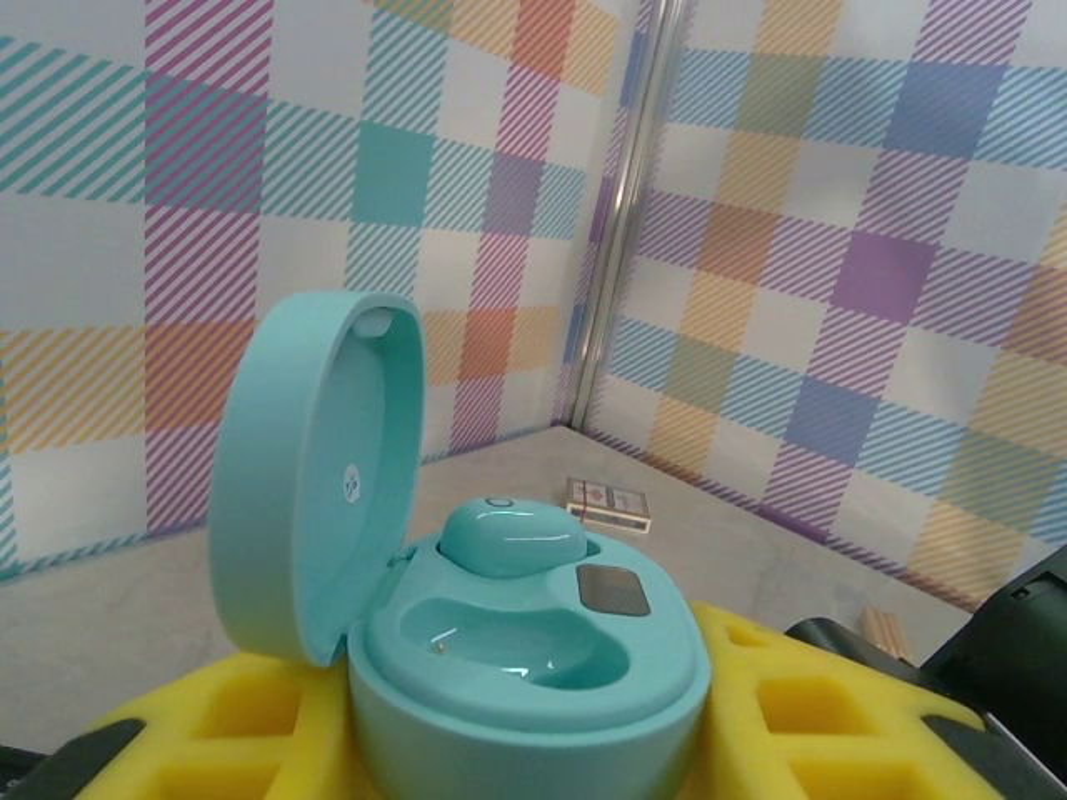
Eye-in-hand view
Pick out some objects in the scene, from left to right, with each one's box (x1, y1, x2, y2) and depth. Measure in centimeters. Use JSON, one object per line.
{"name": "turquoise wireless earbud", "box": [438, 497, 587, 578], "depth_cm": 8.6}
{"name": "small rectangular box", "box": [565, 478, 650, 533], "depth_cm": 68.4}

